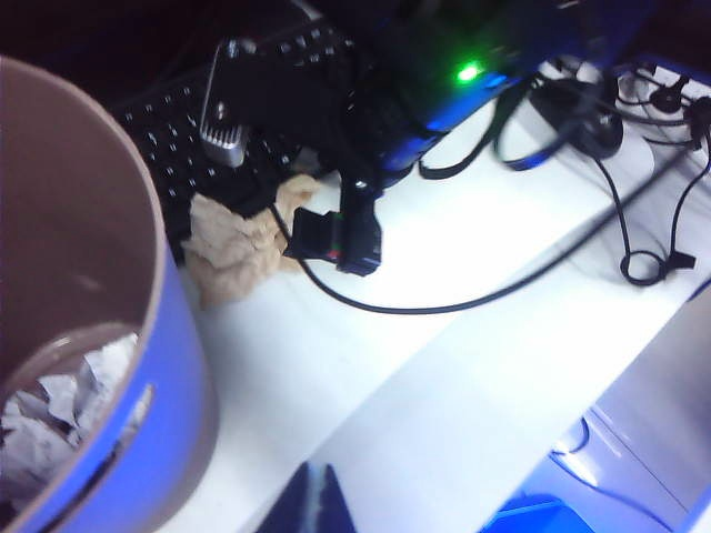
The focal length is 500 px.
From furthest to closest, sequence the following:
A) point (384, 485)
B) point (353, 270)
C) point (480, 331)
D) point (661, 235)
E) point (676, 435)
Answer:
point (676, 435), point (661, 235), point (480, 331), point (384, 485), point (353, 270)

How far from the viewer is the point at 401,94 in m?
0.254

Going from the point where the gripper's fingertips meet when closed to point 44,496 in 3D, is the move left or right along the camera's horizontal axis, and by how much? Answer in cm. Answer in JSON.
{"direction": "left", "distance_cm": 7.4}

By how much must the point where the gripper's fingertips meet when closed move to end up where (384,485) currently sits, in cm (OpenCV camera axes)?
(2.6, 14.3, 32.5)

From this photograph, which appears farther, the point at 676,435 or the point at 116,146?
the point at 676,435

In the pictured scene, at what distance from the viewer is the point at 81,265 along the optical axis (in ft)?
1.039

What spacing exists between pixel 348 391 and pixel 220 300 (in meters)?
0.132

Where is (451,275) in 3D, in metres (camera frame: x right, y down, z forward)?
(0.081, 0.008, 0.469)

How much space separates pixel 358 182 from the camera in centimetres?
30.4

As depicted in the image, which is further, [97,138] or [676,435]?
[676,435]

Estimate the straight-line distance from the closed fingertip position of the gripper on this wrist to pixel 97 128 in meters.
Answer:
0.167

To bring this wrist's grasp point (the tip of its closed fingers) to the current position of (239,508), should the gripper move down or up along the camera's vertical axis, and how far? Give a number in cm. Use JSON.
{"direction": "down", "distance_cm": 13.5}

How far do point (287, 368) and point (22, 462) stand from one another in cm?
18.3

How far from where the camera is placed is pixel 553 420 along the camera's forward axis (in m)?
0.463

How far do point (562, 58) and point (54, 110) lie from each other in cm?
20.8

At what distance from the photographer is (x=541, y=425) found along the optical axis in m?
0.460

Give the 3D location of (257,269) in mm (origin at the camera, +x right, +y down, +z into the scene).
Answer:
(-95, 1, 446)

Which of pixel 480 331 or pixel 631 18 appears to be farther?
pixel 480 331

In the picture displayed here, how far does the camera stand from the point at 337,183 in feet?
1.630

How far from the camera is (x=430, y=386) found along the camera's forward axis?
46.1 centimetres

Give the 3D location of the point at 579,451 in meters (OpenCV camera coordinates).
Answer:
(0.498, 0.427, 1.179)

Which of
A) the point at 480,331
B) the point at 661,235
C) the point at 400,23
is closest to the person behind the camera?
the point at 400,23

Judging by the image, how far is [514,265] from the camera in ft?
1.585

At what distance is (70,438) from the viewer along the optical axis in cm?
32.6

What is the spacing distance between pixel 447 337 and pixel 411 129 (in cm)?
26.4

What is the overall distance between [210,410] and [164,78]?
12.96 inches

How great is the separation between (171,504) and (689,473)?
128.3 centimetres
